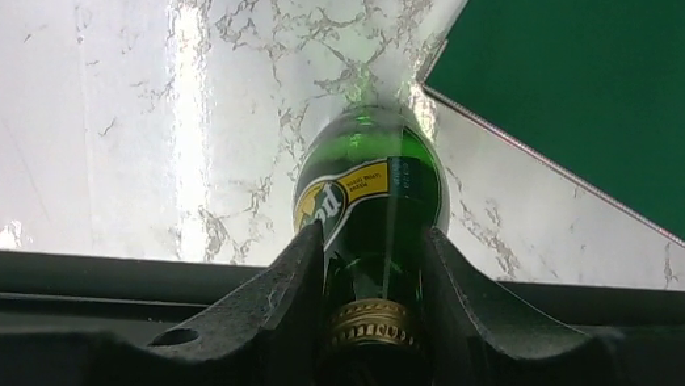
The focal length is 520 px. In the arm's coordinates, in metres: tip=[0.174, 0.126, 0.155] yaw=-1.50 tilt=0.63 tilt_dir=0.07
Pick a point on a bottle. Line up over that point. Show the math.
Bottle: at (372, 179)
Spot straight below the gripper: (373, 221)
Offset right in the picture ≈ 0.000 m
Offset up in the picture ≈ 0.008 m
Picture right, in the arm's axes = (cos(yaw), sin(yaw)) = (cos(-1.50), sin(-1.50)) = (0.071, -0.997)
Picture up, in the arm's axes = (-sin(yaw), cos(yaw)) = (0.997, 0.071)
Move = offset right × picture right + offset up × picture up = 0.000 × (0.071, -0.997) + 0.008 × (0.997, 0.071) = (0.008, 0.001) m
Goal = tip + move = (0.174, 0.126) + (0.008, 0.001) = (0.182, 0.127) m
Distance to move = √(0.008² + 0.001²) = 0.008 m
Already lined up (within 0.02 m)? 0.008 < 0.02, so yes
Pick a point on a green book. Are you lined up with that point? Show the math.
Green book: at (625, 40)
Spot straight below the gripper: (373, 221)
Offset right in the picture ≈ 0.126 m
Offset up in the picture ≈ 0.055 m
Picture right, in the arm's axes = (cos(yaw), sin(yaw)) = (cos(-1.50), sin(-1.50)) = (0.071, -0.997)
Picture up, in the arm's axes = (-sin(yaw), cos(yaw)) = (0.997, 0.071)
Move = offset right × picture right + offset up × picture up = 0.126 × (0.071, -0.997) + 0.055 × (0.997, 0.071) = (0.064, -0.122) m
Goal = tip + move = (0.174, 0.126) + (0.064, -0.122) = (0.238, 0.004) m
Distance to move = √(0.064² + (-0.122)²) = 0.138 m
Lined up (within 0.02 m)? 0.138 ≥ 0.02, so no
